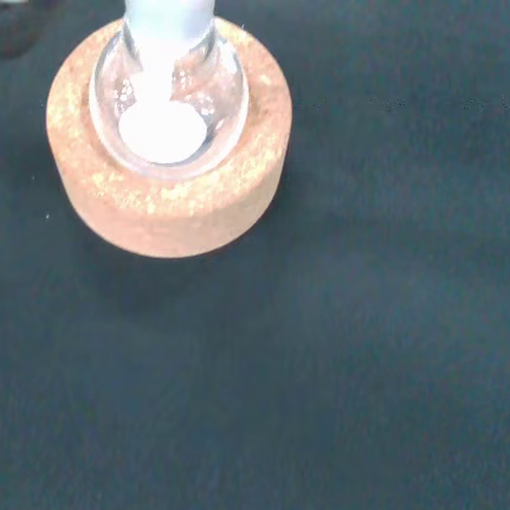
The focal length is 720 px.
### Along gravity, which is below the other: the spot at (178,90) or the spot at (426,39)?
The spot at (426,39).

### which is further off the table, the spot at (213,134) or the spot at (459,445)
The spot at (213,134).

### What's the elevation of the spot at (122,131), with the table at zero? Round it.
3 cm.

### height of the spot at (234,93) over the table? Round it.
3 cm.

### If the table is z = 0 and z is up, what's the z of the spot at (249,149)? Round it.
3 cm.

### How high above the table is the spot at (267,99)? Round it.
3 cm.

